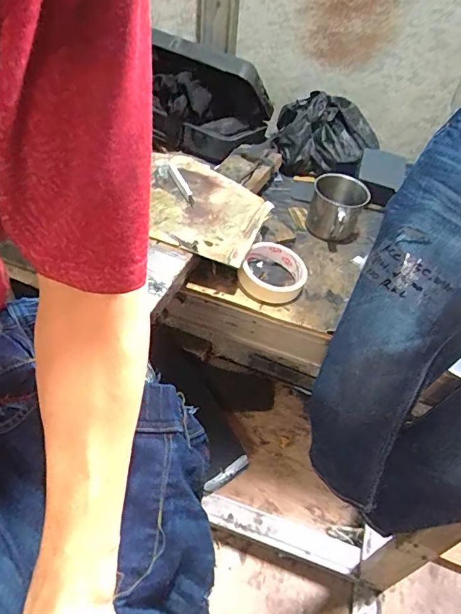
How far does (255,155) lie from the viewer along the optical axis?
75.1cm

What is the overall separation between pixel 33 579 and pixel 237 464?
0.93 meters

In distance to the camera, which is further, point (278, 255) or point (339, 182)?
point (339, 182)

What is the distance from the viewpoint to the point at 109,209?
255 mm

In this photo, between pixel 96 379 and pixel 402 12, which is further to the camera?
pixel 402 12

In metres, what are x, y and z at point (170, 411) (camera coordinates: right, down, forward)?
(-0.057, 0.100, 0.416)

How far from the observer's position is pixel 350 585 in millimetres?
1104

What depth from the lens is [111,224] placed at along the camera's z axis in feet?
0.86

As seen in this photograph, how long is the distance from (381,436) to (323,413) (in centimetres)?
8.8

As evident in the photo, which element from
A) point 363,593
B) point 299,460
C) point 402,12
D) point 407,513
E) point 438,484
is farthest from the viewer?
point 299,460

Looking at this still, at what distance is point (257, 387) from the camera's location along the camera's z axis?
1.46 meters

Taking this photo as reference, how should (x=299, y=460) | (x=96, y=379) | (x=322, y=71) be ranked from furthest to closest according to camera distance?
(x=299, y=460)
(x=322, y=71)
(x=96, y=379)

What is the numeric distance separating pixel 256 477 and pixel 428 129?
0.99m

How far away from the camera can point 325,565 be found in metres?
1.11

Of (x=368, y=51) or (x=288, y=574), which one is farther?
(x=288, y=574)

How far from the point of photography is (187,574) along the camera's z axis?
0.40 meters

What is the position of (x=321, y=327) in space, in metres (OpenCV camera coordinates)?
(0.116, 0.027, 0.559)

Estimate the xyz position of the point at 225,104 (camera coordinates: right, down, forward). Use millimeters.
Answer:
(-8, -357, 768)

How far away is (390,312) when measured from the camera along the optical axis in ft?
1.51

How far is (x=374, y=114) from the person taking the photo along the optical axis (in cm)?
89.6

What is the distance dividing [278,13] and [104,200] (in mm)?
853

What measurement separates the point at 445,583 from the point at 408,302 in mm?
1055

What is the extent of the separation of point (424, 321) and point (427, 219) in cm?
10.4
